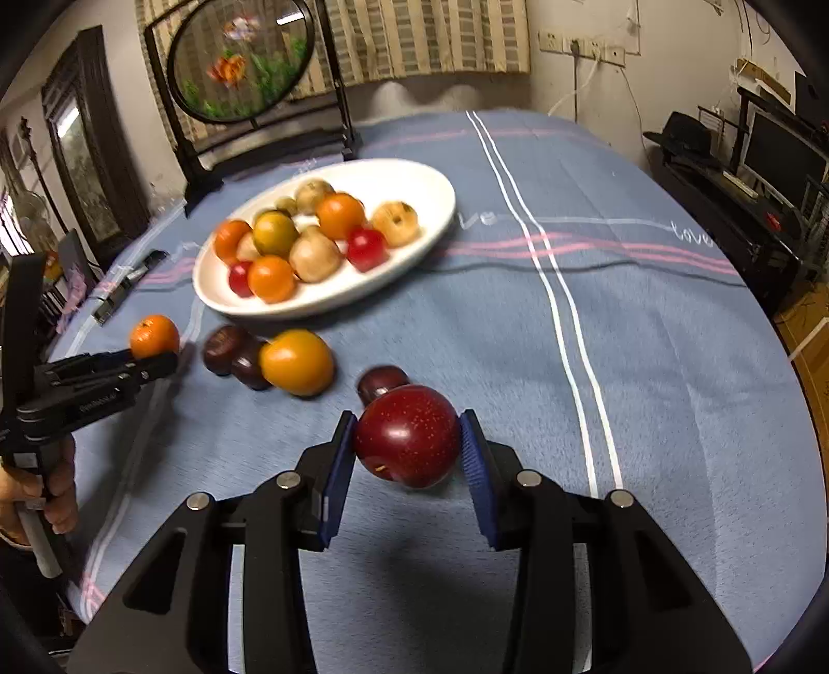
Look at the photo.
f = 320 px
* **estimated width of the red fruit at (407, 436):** 36 millimetres
